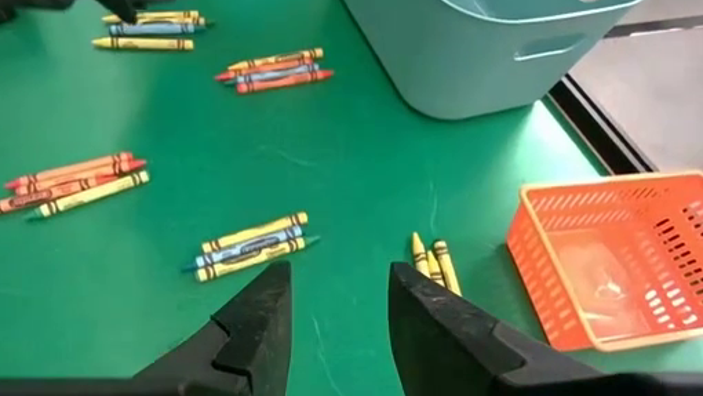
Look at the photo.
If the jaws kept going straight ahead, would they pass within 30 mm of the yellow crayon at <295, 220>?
no

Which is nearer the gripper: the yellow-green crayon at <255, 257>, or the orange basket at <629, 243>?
the yellow-green crayon

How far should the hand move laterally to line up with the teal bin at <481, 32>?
right by 110 mm

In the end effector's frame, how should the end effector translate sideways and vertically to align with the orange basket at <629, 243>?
right by 245 mm, down by 92 mm

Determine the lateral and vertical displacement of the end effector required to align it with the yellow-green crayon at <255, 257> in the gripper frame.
left by 45 mm, down by 86 mm

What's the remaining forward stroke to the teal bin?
~232 mm

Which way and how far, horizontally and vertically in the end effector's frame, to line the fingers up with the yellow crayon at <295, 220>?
left by 17 mm, down by 68 mm

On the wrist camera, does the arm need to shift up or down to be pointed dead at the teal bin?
up

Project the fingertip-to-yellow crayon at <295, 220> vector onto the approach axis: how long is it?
~215 mm

